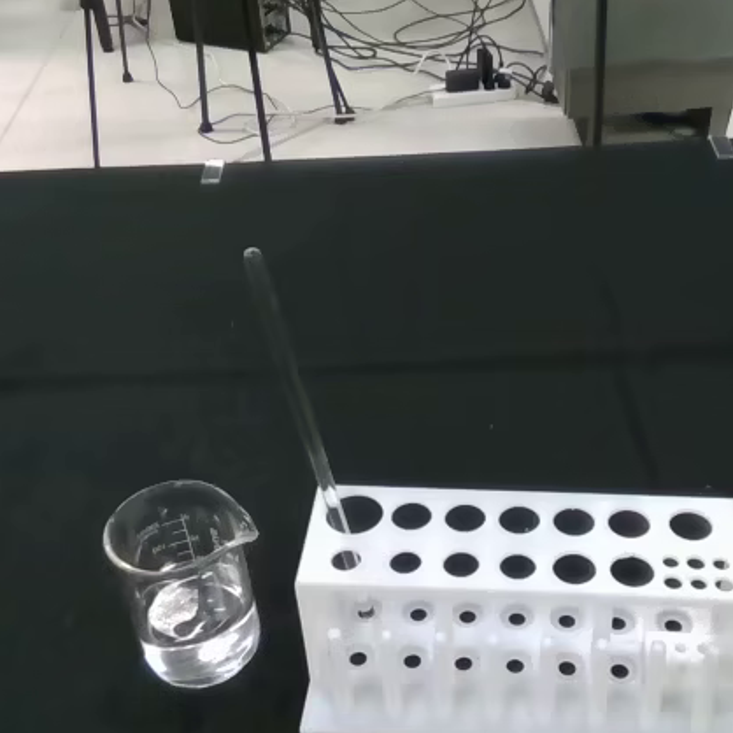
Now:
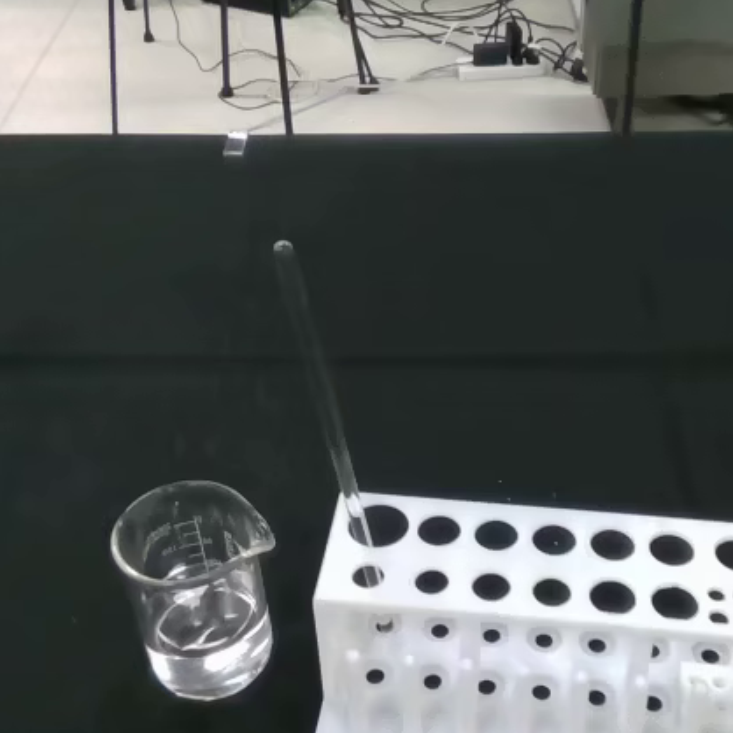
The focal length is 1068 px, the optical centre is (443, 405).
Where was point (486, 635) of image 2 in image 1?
[462, 616]
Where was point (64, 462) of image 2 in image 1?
[57, 475]
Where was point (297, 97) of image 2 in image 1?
[275, 129]
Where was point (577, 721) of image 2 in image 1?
[548, 688]
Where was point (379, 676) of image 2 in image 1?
[362, 658]
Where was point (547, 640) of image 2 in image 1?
[520, 619]
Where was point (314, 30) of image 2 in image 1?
[289, 63]
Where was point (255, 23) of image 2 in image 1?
[231, 60]
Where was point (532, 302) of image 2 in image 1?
[499, 308]
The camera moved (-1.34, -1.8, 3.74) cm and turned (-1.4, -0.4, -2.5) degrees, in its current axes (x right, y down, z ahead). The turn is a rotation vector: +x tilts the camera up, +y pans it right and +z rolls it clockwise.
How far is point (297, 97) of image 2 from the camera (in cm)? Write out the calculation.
Match in image 1: (275, 129)
Lens distortion: small
Without the rotation = (275, 129) rotated by (1.4, 0.4, 2.5) degrees = (294, 94)
Disparity in x = 294 - 297 = -3 px, too small to triangulate
Depth ≈ 273.2 cm
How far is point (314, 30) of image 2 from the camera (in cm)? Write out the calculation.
Match in image 1: (289, 63)
Lens distortion: small
Without the rotation = (289, 63) rotated by (1.4, 0.4, 2.5) degrees = (311, 28)
Disparity in x = 311 - 314 = -3 px, too small to triangulate
Depth ≈ 303.6 cm
